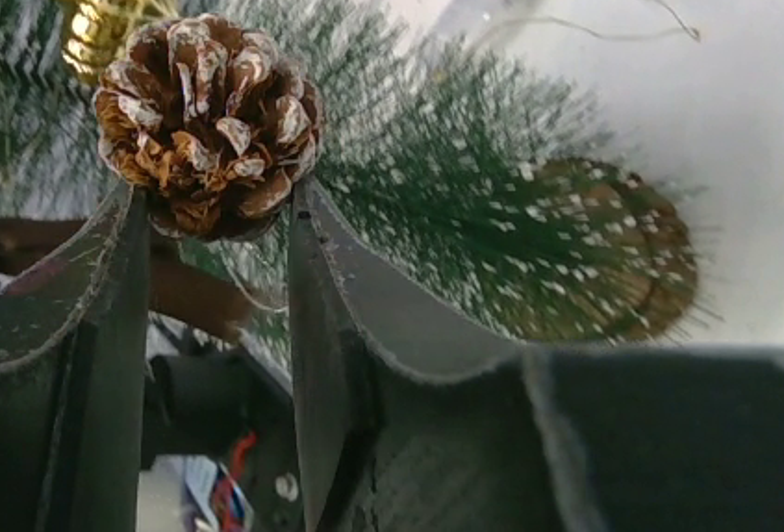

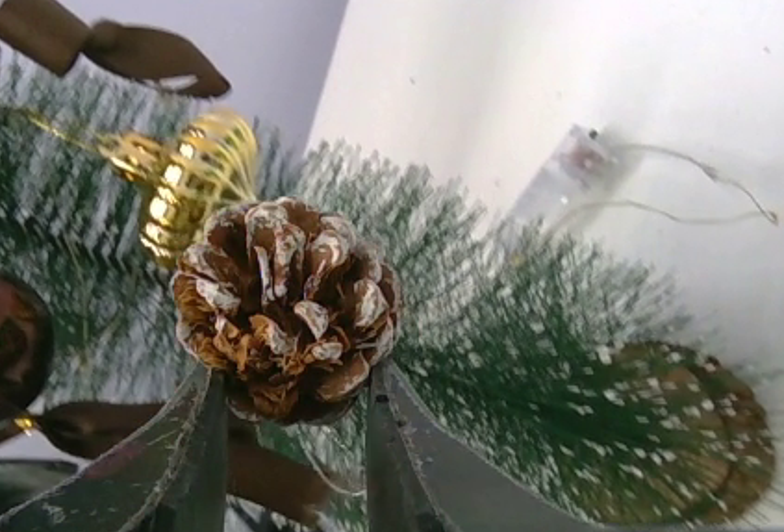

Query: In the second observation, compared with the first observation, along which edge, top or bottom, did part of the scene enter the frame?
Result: top
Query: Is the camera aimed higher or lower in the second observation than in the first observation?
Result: higher
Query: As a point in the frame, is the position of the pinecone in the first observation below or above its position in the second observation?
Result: above
